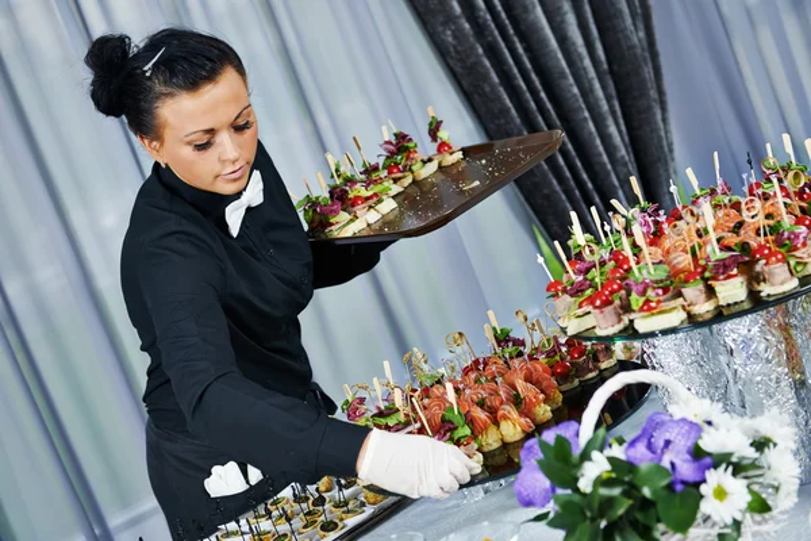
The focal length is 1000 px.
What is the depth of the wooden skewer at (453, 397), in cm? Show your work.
Edge pixels: (447, 381), (457, 413)
Physical size ≈ 6.3 cm
Apparent size = √((457 - 447)² + (413 - 381)²) = 34 px
Depth = focal length · physical size / apparent size = 1000 · 6.3 / 34 = 185.3 cm
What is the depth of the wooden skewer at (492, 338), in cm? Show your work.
Edge pixels: (486, 323), (496, 352)
Physical size ≈ 7.3 cm
Apparent size = √((496 - 486)² + (352 - 323)²) = 31 px
Depth = focal length · physical size / apparent size = 1000 · 7.3 / 31 = 235.5 cm
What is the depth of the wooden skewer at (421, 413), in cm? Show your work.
Edge pixels: (412, 396), (430, 436)
Physical size ≈ 8.8 cm
Apparent size = √((430 - 412)² + (436 - 396)²) = 44 px
Depth = focal length · physical size / apparent size = 1000 · 8.8 / 44 = 200.0 cm
